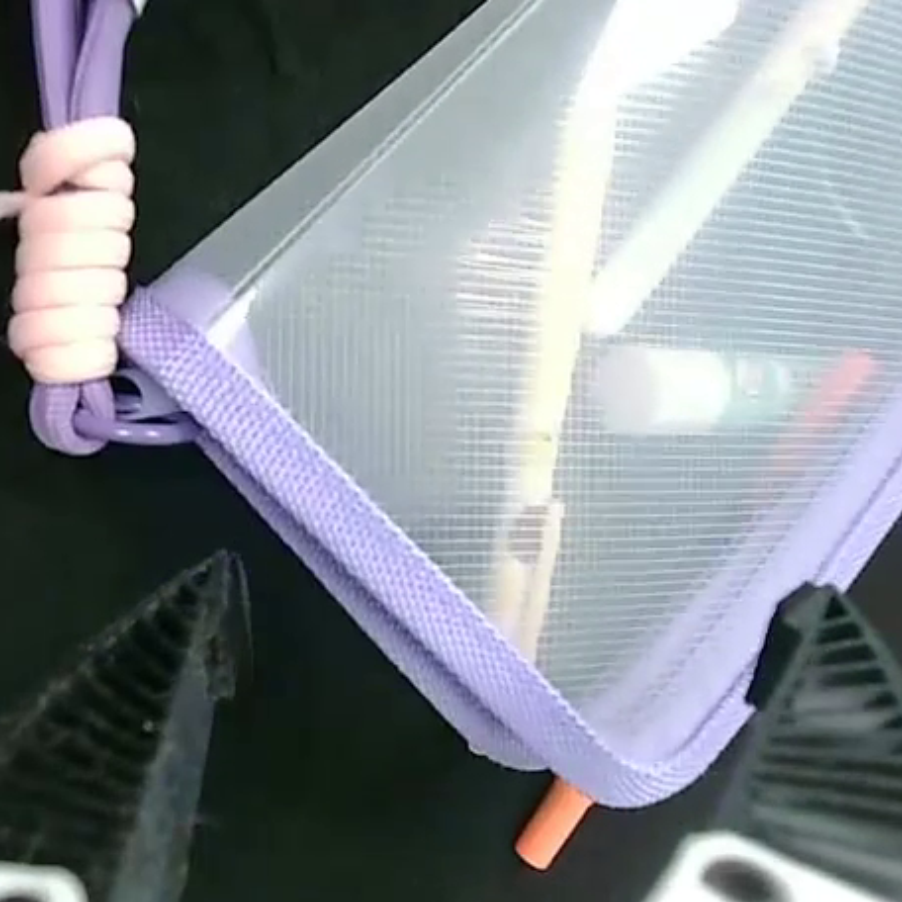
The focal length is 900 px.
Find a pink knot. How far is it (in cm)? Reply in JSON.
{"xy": [74, 218], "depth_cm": 13.3}
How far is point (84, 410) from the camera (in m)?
0.139
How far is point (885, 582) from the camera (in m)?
0.278
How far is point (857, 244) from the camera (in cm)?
22.8
